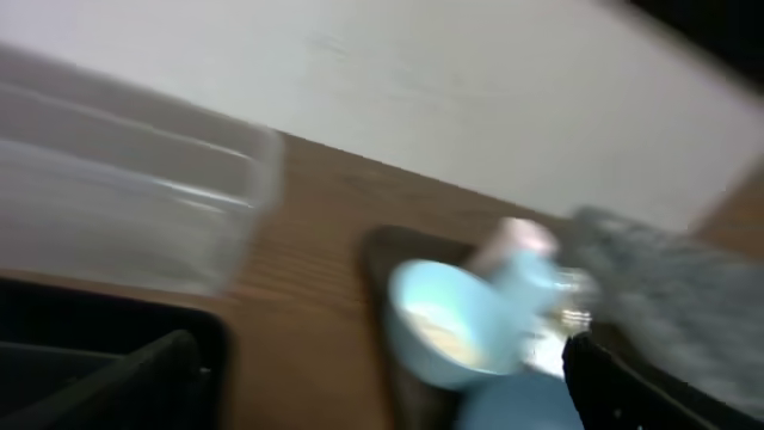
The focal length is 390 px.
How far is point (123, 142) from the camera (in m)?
0.327
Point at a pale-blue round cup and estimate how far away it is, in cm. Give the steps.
Position in the image: (431, 284)
Endpoints: (384, 317), (518, 336)
Apparent size = sqrt((518 - 384)^2 + (336 - 317)^2) = 135 px
Physical size ≈ 12.1 cm
Distance = focal length * physical size / apparent size = 390 * 12.1 / 135 = 35.0 cm
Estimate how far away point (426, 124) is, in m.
0.634
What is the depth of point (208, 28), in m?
0.492
